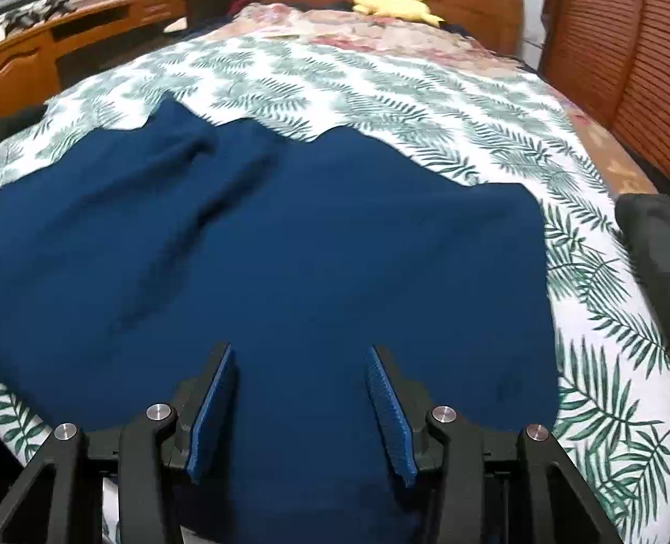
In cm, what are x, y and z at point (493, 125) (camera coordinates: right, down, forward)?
(27.1, -24.0, 46.3)

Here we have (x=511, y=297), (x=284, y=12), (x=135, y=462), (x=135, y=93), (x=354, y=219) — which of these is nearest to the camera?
(x=135, y=462)

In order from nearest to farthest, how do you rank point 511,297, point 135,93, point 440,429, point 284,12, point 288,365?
point 440,429, point 288,365, point 511,297, point 135,93, point 284,12

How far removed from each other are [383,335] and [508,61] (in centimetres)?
160.2

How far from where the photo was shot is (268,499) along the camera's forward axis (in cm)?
10.5

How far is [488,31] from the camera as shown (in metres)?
1.305

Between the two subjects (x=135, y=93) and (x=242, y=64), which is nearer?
(x=135, y=93)

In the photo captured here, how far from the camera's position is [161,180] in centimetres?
23.3

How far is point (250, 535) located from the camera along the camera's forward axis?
0.308 feet

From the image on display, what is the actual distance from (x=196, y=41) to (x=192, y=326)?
1177 millimetres

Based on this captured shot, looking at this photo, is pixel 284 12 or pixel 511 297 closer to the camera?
pixel 511 297

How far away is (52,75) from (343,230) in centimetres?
146.4

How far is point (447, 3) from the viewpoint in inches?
49.06

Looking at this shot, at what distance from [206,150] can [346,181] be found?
13.0 centimetres

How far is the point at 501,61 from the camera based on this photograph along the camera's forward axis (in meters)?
1.092

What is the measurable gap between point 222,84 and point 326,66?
24.9 cm

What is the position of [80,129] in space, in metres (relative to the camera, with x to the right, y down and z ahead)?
(-0.384, -0.221, 0.353)

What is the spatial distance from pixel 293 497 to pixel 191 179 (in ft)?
0.768

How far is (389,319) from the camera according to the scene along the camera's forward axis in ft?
0.568

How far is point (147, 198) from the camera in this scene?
0.219m

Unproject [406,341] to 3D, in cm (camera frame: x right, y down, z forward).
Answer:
(3.7, 3.6, 16.5)

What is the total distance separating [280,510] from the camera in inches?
4.00

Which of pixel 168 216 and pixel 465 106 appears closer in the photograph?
pixel 168 216
